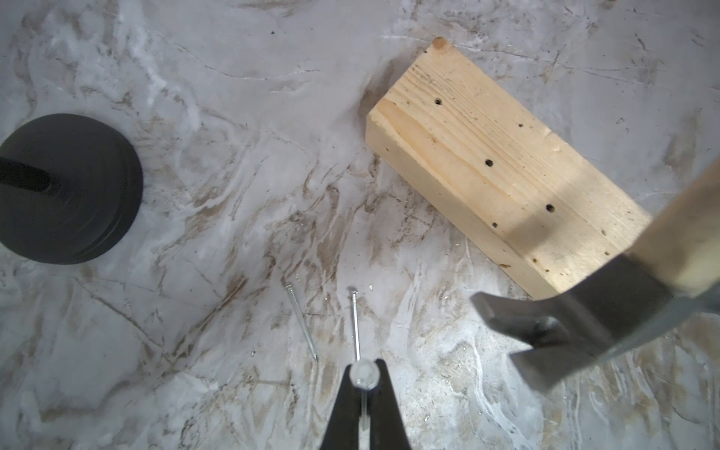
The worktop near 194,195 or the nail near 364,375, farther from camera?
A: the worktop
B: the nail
A
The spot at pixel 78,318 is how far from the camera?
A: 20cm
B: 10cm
A
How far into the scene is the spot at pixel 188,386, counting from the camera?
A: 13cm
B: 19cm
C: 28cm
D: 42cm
B
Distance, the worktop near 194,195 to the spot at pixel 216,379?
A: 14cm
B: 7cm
A
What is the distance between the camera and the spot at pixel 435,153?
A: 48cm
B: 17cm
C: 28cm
B
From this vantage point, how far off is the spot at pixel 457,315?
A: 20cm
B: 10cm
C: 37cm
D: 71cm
A
